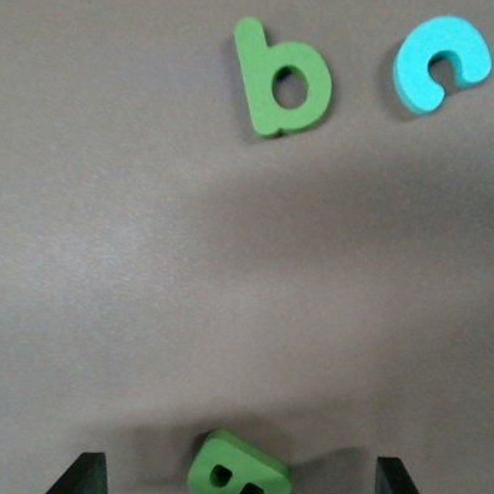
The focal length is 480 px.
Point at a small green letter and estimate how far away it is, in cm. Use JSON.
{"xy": [263, 62], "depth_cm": 13.5}
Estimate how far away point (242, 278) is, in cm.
15.1
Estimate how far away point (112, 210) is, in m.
0.150
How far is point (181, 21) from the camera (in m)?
0.141
